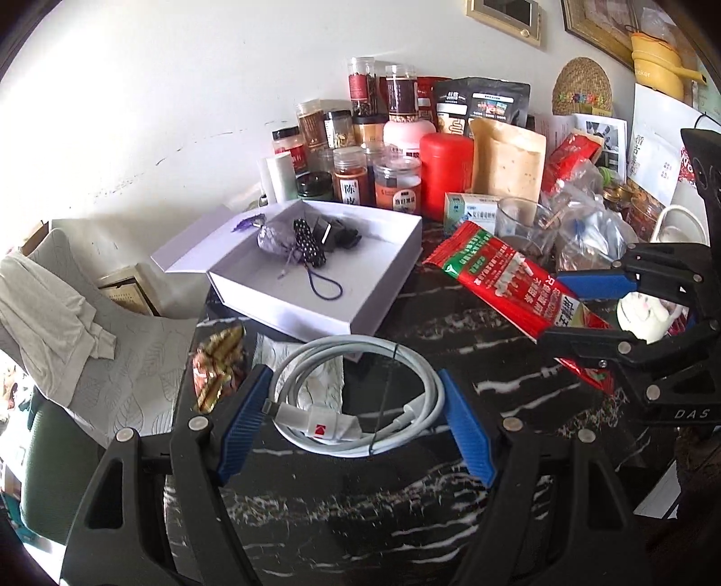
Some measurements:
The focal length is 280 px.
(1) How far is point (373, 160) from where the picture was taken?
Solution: Depth: 47.0 cm.
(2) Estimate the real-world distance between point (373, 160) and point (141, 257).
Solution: They're about 76.5 cm apart.
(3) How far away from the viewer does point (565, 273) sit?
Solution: The camera is 13.8 cm from point (565, 273).
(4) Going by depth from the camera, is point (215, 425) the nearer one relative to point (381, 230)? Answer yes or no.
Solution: yes
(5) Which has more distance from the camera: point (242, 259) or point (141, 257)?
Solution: I think point (141, 257).
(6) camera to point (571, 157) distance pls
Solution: The camera is 34.0 cm from point (571, 157).
